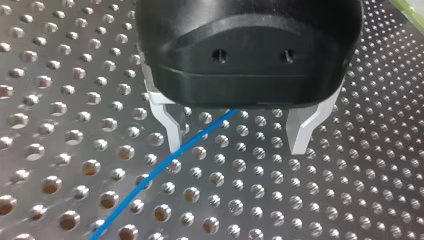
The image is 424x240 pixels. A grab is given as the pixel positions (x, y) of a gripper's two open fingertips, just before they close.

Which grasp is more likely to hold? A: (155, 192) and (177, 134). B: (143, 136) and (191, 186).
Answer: B

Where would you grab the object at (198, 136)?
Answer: [[165, 132], [197, 169]]

